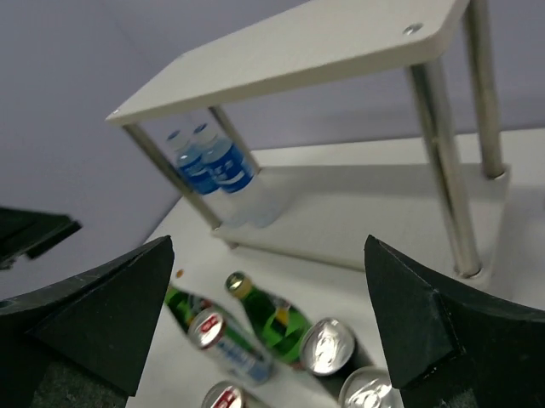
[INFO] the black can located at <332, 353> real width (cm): 5.2
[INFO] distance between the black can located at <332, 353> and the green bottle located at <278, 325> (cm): 10.8
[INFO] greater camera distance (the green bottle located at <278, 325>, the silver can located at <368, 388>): green bottle
